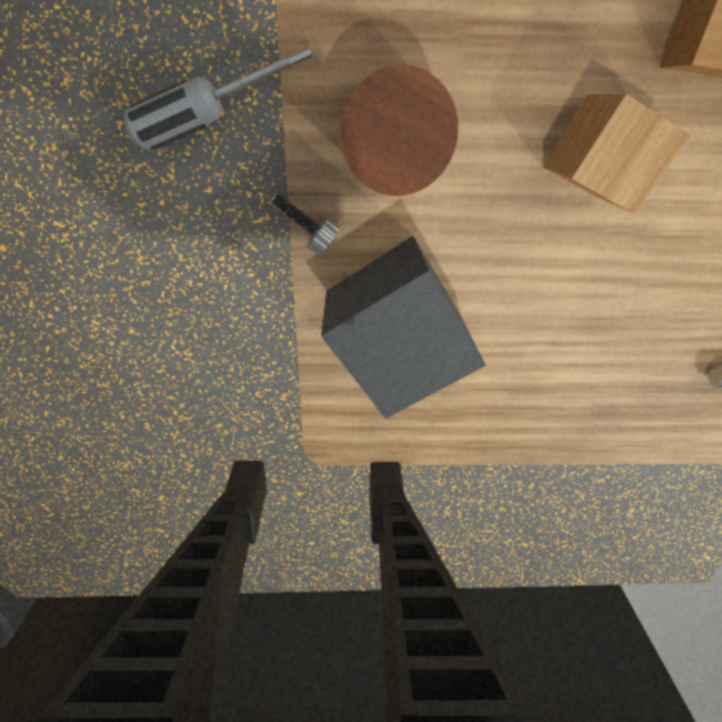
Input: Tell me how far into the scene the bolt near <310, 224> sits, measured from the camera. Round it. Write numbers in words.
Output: Twenty-four centimetres
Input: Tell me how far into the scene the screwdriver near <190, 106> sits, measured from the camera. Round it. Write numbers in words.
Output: Twenty-one centimetres
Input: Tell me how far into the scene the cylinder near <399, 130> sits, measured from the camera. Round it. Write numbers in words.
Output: Nineteen centimetres
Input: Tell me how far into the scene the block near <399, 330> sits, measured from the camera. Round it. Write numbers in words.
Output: Twenty-two centimetres
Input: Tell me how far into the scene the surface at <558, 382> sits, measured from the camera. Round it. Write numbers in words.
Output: Thirty-one centimetres
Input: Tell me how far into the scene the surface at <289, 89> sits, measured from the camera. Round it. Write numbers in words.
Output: Twenty-two centimetres
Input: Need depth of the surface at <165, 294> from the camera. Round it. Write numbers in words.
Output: Twenty-seven centimetres
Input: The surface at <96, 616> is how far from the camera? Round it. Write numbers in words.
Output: Fifty-five centimetres
